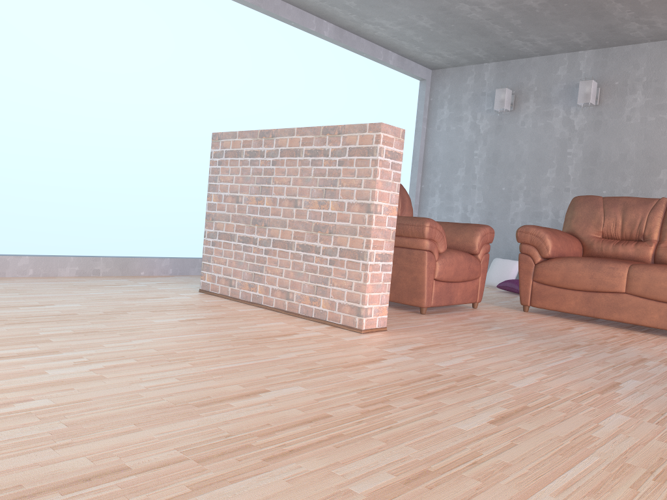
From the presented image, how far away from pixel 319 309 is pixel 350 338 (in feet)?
1.32

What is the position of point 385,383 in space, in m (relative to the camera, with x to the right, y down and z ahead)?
(0.18, 0.47, 2.03)

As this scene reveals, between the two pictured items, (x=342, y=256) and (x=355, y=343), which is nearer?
(x=355, y=343)

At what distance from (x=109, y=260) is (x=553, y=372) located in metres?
3.15

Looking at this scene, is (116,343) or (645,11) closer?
(116,343)

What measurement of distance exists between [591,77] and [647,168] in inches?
42.7

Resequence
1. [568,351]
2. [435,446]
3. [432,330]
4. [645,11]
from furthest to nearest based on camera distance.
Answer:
[645,11], [432,330], [568,351], [435,446]

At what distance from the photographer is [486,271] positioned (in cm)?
427

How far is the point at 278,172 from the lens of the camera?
335 cm

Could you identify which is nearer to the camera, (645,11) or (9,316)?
(9,316)

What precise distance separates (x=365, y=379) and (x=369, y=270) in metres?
0.92

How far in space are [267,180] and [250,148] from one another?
26 cm

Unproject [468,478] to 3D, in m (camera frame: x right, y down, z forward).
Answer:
(0.30, 0.52, 1.30)

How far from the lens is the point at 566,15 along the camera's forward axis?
4.91 m

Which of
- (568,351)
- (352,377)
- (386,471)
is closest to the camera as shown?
(386,471)

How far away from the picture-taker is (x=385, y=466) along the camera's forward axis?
133 cm

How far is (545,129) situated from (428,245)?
10.2 feet

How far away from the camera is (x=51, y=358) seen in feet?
6.44

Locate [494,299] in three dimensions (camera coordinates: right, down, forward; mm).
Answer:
(1397, 428, 5026)

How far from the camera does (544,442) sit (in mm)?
1582

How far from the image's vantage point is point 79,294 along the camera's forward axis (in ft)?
10.9

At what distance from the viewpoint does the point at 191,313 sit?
9.96ft

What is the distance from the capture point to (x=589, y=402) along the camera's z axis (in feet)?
6.62
